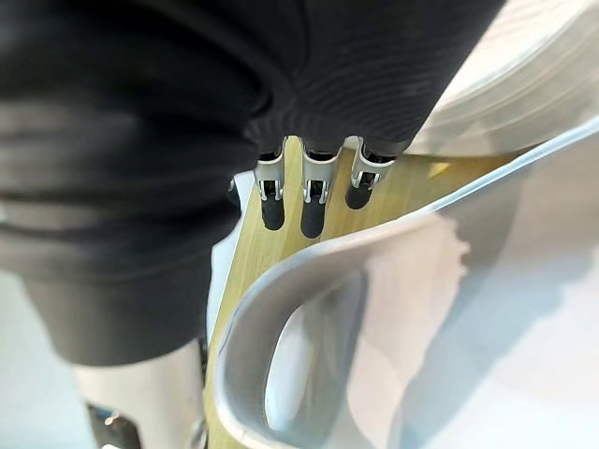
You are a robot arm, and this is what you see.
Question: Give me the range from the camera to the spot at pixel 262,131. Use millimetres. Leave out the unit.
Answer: 68

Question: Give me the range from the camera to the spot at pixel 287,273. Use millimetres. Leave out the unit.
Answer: 131

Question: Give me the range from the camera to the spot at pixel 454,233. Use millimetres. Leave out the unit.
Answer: 126

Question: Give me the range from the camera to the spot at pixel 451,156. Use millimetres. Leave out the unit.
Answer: 142

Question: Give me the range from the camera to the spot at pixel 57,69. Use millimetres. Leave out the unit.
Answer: 33

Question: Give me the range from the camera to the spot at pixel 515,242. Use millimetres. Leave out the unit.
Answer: 119

